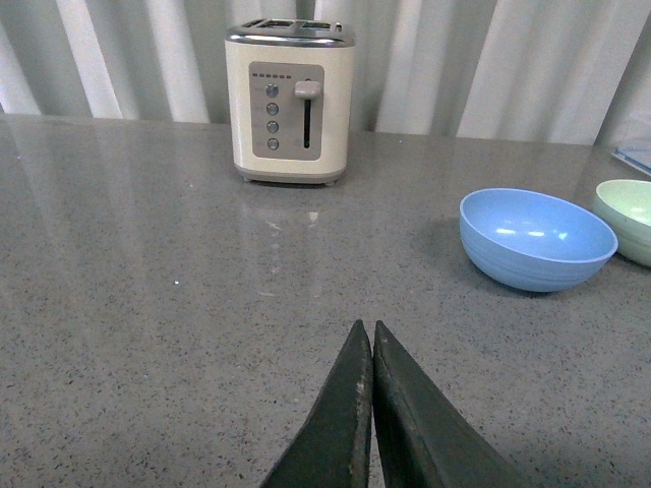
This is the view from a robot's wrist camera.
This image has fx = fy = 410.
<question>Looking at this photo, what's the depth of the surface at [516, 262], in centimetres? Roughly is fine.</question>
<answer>About 33 cm</answer>
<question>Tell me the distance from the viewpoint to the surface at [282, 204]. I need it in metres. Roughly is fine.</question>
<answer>About 0.50 m</answer>
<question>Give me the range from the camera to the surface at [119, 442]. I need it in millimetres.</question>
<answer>About 230 mm</answer>
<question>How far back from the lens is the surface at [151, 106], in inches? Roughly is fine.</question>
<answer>About 31 in</answer>
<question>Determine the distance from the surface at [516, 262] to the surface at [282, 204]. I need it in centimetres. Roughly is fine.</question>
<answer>About 28 cm</answer>
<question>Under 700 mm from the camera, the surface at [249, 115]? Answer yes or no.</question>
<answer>Yes</answer>
